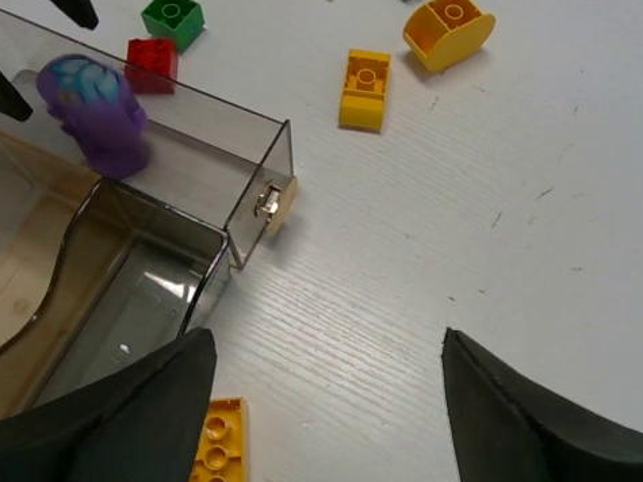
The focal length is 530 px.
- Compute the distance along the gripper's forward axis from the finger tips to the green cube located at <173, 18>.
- 12.5 inches
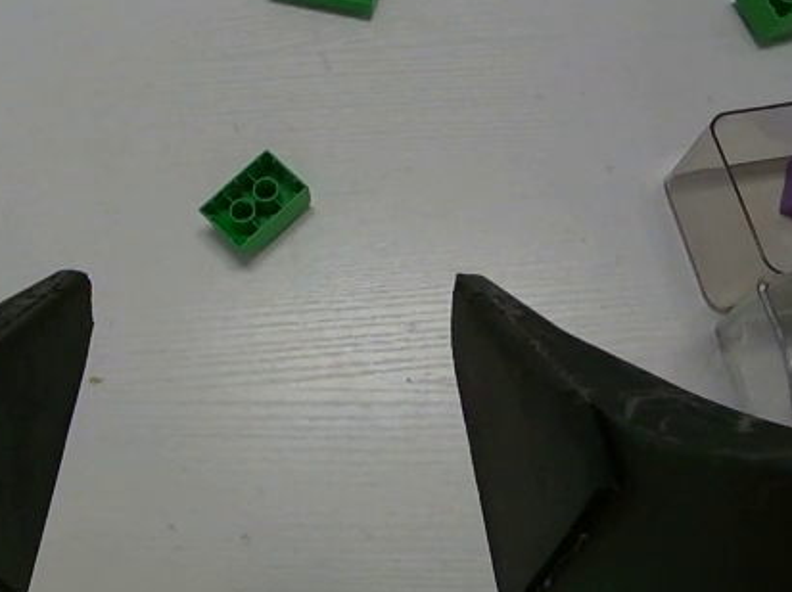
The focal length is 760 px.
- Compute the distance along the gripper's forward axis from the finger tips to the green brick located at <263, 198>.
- 6.7 inches
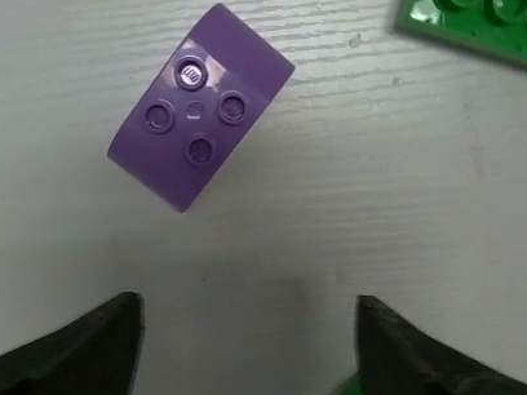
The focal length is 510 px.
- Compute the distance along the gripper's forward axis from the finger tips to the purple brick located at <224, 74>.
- 2.3 inches
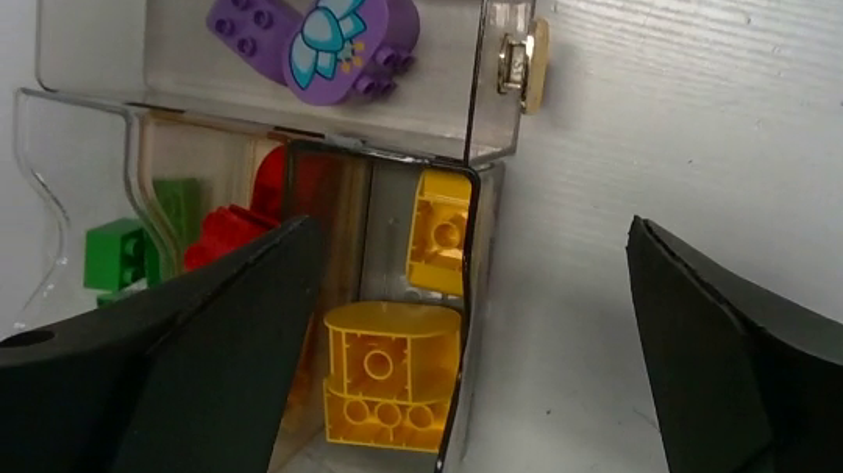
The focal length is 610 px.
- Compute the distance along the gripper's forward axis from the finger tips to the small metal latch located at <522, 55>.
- 4.3 inches
